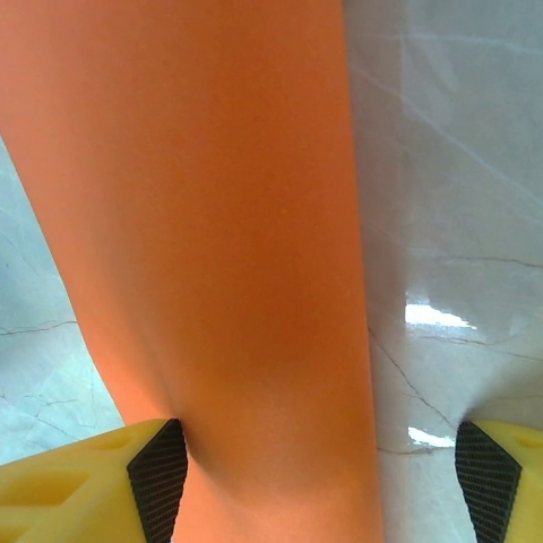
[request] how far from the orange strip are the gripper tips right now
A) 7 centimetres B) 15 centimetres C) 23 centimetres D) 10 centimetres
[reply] A)
